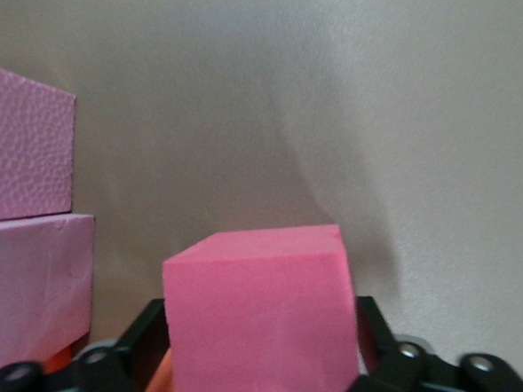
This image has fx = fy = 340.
- shift to point the jaws at the red-pink block located at column 46, row 252: 90 mm left, 32 mm up.
- jaw tip to the pink block located at column 261, row 312 distance: 65 mm.
